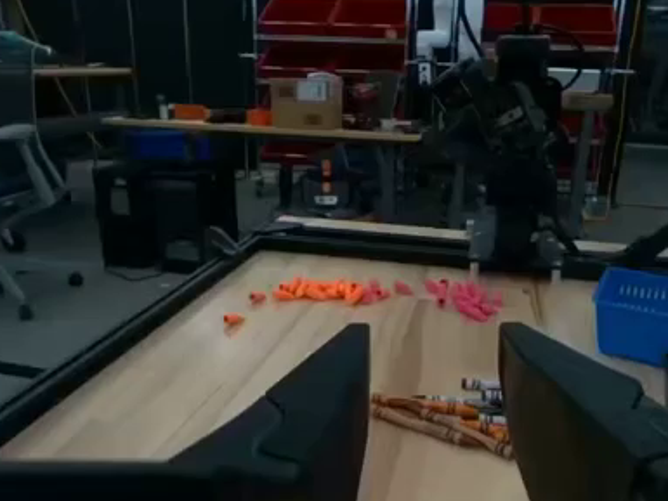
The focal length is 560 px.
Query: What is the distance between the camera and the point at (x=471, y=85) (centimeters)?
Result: 59.4 cm.
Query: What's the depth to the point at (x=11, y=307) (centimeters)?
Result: 263.5 cm.
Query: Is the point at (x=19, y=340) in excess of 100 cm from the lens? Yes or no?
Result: Yes.
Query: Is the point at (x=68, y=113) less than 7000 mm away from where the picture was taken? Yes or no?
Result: Yes.
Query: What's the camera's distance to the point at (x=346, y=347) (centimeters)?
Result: 9.2 cm.
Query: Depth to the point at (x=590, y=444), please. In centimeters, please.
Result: 6.7 cm.
